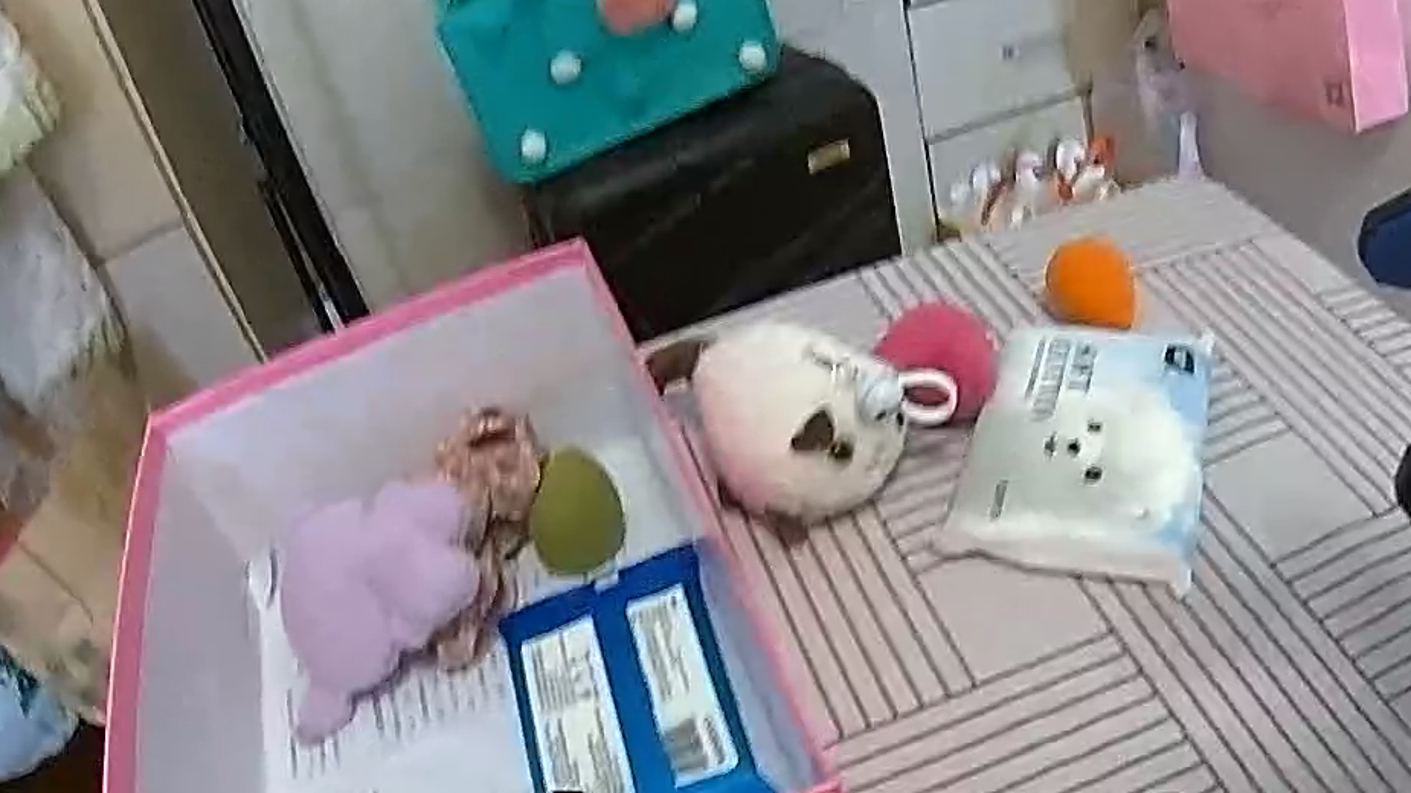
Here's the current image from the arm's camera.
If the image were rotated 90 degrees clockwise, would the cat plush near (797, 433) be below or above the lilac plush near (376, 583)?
Below.

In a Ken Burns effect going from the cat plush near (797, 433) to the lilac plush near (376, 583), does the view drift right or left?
Left.

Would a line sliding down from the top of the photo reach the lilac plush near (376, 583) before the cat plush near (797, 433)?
No.

